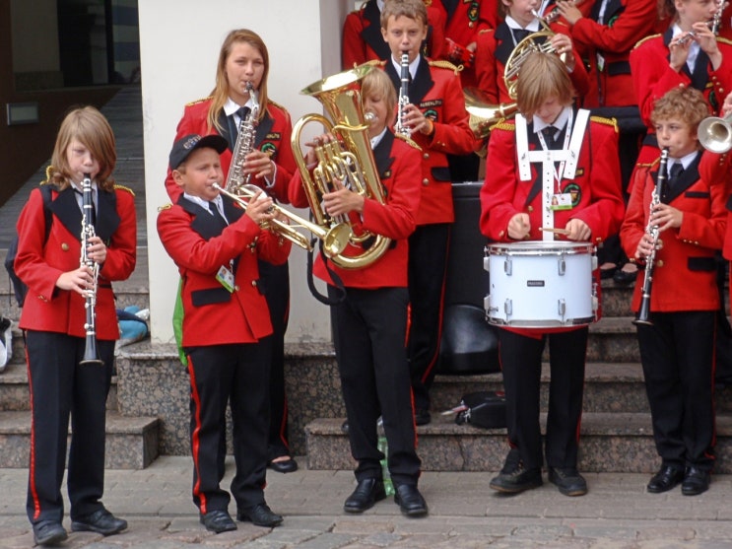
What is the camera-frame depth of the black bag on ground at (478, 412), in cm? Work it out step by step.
Edges: (455, 416), (506, 416)
Actual size parallel to the image plane ≈ 23.4 cm
Size in the image = 506 − 455 = 51 px
Focal length ≈ 2920 px
Depth = focal length × actual size / size in the image = 2920 × 23.4 / 51 = 1339.8 cm
